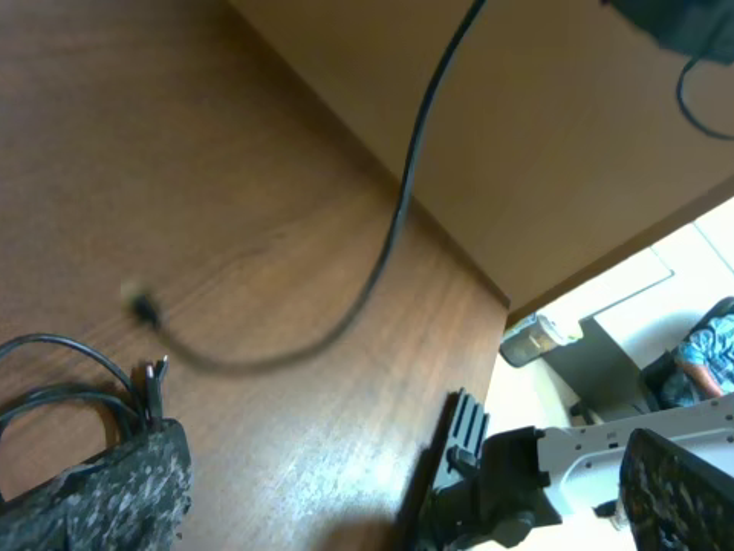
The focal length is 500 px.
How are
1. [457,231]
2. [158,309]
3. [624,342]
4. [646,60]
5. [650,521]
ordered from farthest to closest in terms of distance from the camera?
[624,342]
[457,231]
[646,60]
[158,309]
[650,521]

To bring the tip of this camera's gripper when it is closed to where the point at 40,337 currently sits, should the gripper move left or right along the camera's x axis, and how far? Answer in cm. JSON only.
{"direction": "left", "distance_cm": 26.0}

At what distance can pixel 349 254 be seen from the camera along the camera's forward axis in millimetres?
732

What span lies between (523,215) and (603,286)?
188.3 centimetres

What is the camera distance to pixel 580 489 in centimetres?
41.3

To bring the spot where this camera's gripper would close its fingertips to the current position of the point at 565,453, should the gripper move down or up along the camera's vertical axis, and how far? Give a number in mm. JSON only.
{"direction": "down", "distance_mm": 124}

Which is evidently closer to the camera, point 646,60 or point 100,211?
point 100,211

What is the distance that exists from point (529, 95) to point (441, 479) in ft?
2.007

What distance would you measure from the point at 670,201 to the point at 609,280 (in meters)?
1.880

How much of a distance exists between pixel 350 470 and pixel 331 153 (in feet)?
1.767

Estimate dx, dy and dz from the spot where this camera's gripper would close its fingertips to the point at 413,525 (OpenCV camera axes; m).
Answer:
(0.043, 0.235, 0.434)

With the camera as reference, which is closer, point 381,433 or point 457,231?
point 381,433

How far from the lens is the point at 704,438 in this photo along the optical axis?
0.362 meters

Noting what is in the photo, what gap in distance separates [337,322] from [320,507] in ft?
0.742

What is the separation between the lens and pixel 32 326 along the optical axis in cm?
41.3

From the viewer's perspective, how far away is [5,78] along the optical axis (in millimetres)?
531

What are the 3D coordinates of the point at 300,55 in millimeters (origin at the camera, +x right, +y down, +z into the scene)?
(-122, -411, 945)

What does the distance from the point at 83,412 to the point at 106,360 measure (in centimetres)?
4.5

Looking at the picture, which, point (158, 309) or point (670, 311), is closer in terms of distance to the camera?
point (158, 309)

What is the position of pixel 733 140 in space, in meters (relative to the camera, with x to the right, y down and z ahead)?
(0.559, -0.207, 0.701)

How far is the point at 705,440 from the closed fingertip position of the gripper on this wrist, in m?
0.381

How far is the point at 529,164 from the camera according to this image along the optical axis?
850mm

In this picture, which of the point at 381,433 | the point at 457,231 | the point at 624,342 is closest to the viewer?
the point at 381,433

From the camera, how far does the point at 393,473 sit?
21.78 inches

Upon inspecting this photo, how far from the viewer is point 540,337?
2.456 m

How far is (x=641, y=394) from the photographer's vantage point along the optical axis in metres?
2.437

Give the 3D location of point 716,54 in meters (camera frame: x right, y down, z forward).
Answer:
(0.143, -0.091, 0.188)
